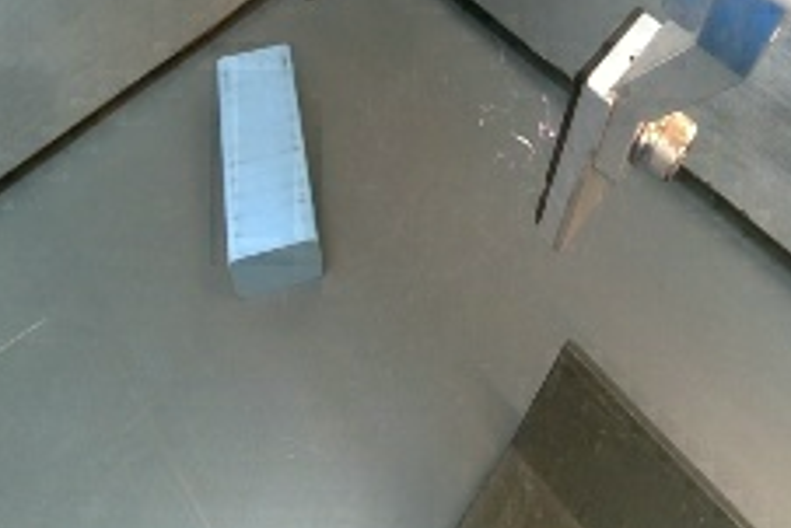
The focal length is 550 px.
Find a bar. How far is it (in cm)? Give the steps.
Position in the image: (267, 162)
Edges: (223, 174), (307, 164)
Size in the image = sqrt((307 - 223)**2 + (174 - 164)**2) = 85 px
Actual size ~ 4.0 cm
Depth = focal length * actual size / size in the image = 550 * 4.0 / 85 = 25.9 cm
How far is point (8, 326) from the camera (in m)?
0.252
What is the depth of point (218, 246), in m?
0.274
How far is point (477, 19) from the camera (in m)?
0.353
